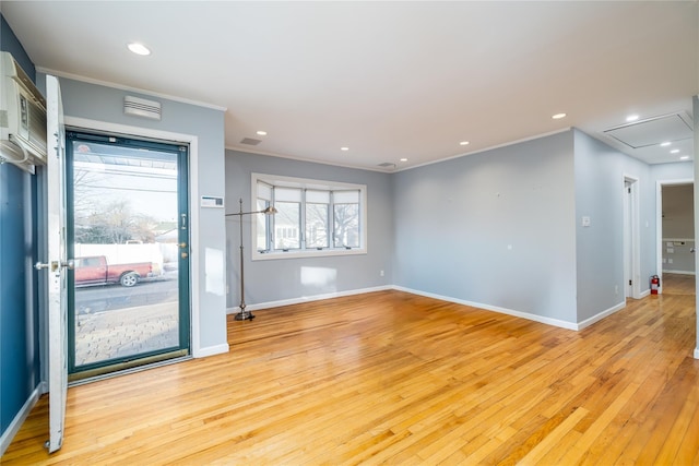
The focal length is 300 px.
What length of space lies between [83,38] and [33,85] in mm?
483

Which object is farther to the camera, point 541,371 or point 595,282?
point 595,282

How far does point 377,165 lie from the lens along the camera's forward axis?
20.4 ft

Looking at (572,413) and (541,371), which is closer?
(572,413)

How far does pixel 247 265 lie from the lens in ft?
16.4

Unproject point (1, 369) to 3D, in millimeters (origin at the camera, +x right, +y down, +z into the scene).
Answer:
(-2181, 856, 1905)

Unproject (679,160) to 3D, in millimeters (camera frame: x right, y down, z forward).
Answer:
(6133, -1338, 5641)

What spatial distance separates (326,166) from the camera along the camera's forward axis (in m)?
5.94

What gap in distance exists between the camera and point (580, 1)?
1791 mm

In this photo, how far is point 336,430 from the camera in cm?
202

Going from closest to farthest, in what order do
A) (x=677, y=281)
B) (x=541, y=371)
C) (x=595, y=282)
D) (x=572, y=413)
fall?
(x=572, y=413), (x=541, y=371), (x=595, y=282), (x=677, y=281)

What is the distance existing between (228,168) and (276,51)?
116 inches

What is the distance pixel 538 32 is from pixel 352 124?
2.20 meters

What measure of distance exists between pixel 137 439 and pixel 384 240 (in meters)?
5.39

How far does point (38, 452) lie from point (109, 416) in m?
0.39

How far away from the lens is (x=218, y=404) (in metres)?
2.33

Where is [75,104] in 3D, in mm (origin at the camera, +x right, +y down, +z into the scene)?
(-2369, -1116, 2631)

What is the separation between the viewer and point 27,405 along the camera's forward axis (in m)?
2.25

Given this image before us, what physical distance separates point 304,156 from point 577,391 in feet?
15.9

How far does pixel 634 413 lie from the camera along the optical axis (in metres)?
2.19

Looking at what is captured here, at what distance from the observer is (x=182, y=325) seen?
316 cm

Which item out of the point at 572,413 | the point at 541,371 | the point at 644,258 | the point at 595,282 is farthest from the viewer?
the point at 644,258
